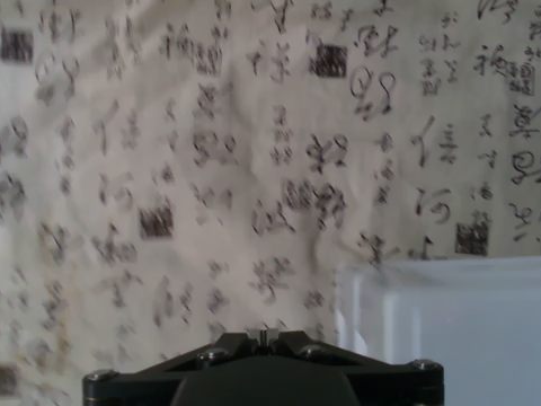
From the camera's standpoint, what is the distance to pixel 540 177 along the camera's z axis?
507 mm

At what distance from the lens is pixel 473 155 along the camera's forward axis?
50.6cm

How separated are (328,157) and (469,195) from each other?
144mm

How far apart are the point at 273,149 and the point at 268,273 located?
0.121m

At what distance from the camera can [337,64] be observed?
1.663 ft

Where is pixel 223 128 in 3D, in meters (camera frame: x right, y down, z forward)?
(-0.046, -0.074, 0.498)

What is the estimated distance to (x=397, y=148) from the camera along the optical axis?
19.84 inches

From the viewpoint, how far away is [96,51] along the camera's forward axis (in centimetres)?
49.6

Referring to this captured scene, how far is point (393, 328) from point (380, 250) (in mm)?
201

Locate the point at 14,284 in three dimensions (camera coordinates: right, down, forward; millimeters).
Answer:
(-244, 78, 488)

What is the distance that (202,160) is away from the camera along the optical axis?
49.4 cm

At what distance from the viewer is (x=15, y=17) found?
0.488m

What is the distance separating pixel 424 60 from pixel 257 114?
17.6cm

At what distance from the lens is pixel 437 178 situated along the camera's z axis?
1.652ft

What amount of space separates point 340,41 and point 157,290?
11.98 inches

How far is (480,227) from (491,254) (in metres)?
0.029

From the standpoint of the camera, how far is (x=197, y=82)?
19.72 inches

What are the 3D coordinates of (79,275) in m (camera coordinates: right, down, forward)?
(-0.183, 0.070, 0.490)
